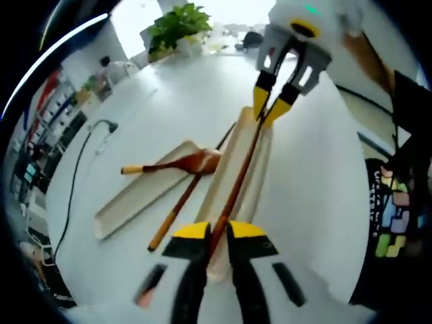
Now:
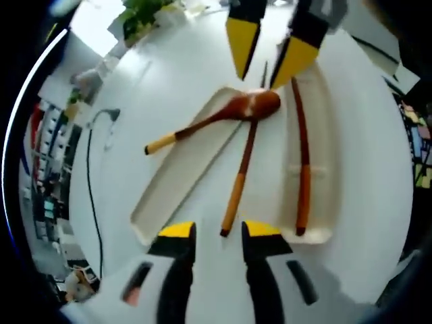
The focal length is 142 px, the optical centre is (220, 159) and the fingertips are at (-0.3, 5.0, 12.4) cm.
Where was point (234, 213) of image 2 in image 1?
[161, 238]
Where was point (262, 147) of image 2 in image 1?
[195, 197]
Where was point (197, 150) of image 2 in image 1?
[153, 185]
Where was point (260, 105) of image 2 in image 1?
[206, 164]
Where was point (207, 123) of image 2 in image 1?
[166, 167]
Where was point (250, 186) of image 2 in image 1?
[176, 223]
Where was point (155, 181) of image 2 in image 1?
[121, 195]
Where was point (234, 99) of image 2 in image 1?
[190, 154]
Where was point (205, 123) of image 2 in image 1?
[165, 167]
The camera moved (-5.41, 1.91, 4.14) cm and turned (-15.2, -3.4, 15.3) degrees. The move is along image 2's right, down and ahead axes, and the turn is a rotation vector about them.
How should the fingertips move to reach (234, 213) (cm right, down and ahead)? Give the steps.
In image 1: (161, 238)
Lens distortion: too large to triangulate
Depth ≈ 12.5 cm
Right of the camera ≈ 1.3 cm
Down from the camera ≈ 5.0 cm
From the fingertips = (right, down, depth) - fingertips = (1.3, 5.0, 12.5) - (-0.3, 5.0, 12.4) = (1.6, 0.0, 0.1) cm
Is that point where the fingertips would close? yes
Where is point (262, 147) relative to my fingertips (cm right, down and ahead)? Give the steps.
In image 1: (195, 197)
Lens distortion: small
Without the rotation = (195, 197) rotated by (15.2, 3.4, -15.3) degrees = (210, 163)
Parallax in x = 210 - 262 = -52 px
Pixels from centre = 210 - 220 = -10 px
Depth = (focal length × move right - pixels from centre × move ahead) / parallax = (142 × (-5.41) - (-10) × 4.14) / (-52) = (-768.22 - (-41.4)) / (-52) = -726.82 / (-52) = 14.0 cm
Right of the camera ≈ 4.4 cm
Down from the camera ≈ -1.2 cm
From the fingertips = (right, down, depth) - fingertips = (4.4, -1.2, 14.0) - (-0.3, 5.0, 12.4) = (4.7, -6.2, 1.6) cm
Is that point where the fingertips would close? no
